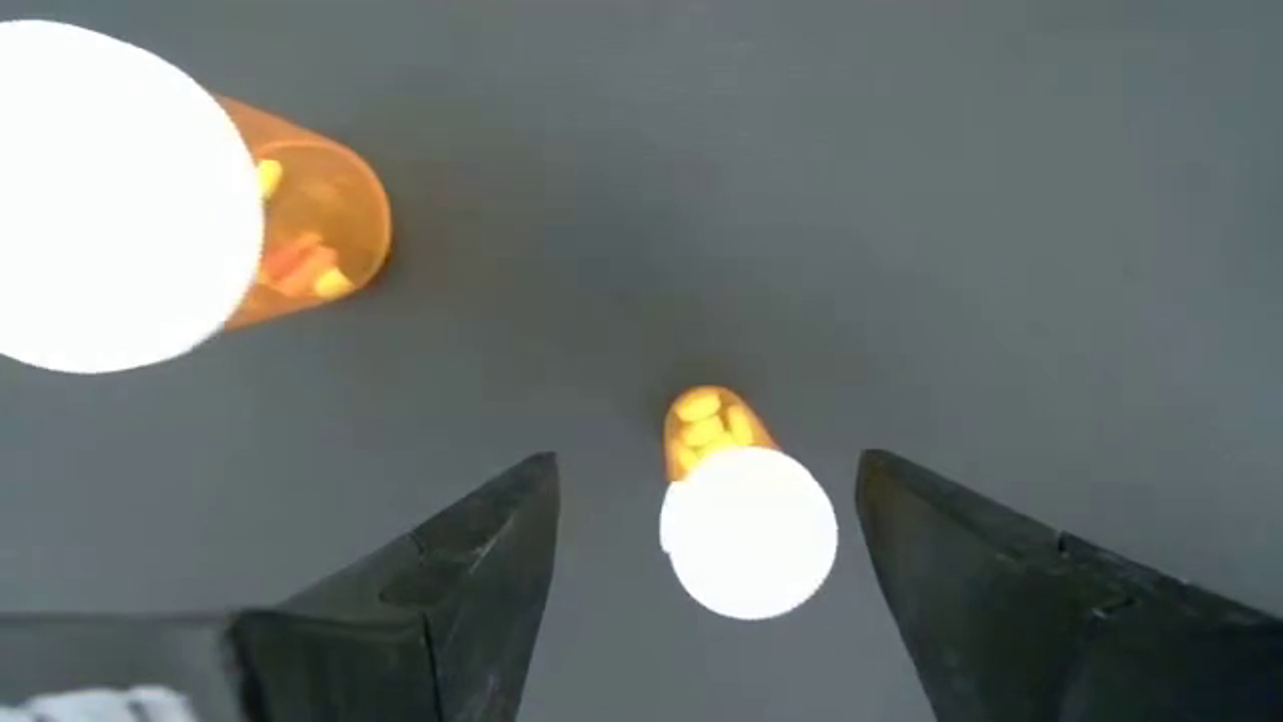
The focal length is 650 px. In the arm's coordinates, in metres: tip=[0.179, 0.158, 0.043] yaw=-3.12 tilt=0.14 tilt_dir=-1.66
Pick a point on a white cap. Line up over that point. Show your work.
White cap: pixel (746, 518)
Spot straight below the gripper: (706, 475)
Offset right in the picture: about 0.004 m
Offset up in the picture: about 0.000 m
Picture right, in the arm's axes = (cos(yaw), sin(yaw)) = (cos(-3.12), sin(-3.12)) = (-1.000, -0.022)
Picture up, in the arm's axes = (-sin(yaw), cos(yaw)) = (0.022, -1.000)
Move = offset right * picture right + offset up * picture up = 0.004 * (-1.000, -0.022) + 0.000 * (0.022, -1.000) = (-0.004, 0.000) m
Target = tip + move = (0.179, 0.158) + (-0.004, 0.000) = (0.175, 0.158) m
Length of the move = sqrt((-0.004)^2 + 0.000^2) = 0.004 m
Already lined up (within 0.02 m)? 0.004 < 0.02, so yes
